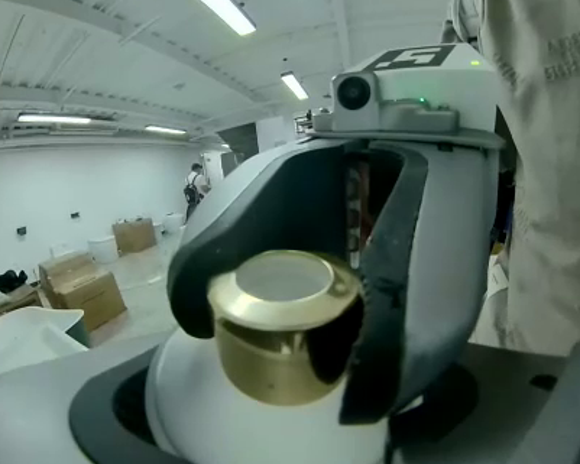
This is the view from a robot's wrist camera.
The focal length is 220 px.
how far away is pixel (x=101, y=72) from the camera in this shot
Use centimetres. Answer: 191.8
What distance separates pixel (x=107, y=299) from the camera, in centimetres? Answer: 181.7
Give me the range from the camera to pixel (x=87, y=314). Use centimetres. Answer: 159.5
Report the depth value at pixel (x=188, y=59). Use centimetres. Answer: 222.7
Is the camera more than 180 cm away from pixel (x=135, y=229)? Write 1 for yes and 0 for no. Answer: 1
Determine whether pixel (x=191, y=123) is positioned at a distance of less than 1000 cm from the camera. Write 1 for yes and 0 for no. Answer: 1
